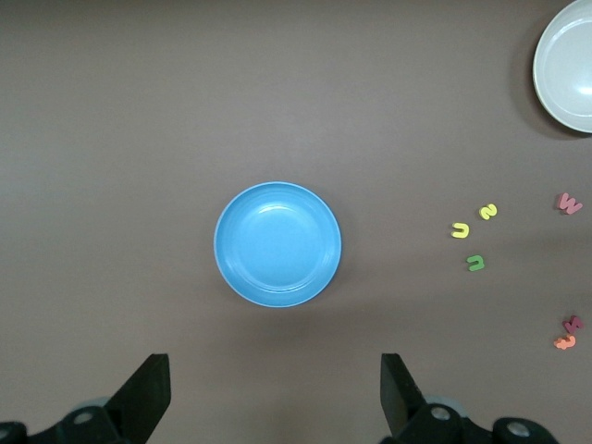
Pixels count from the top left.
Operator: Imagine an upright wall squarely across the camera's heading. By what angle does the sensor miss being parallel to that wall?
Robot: 85 degrees
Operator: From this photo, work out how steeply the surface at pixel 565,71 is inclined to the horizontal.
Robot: 2 degrees
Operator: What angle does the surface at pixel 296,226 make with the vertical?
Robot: 89 degrees
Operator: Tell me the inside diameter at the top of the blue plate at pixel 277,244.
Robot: 18 centimeters
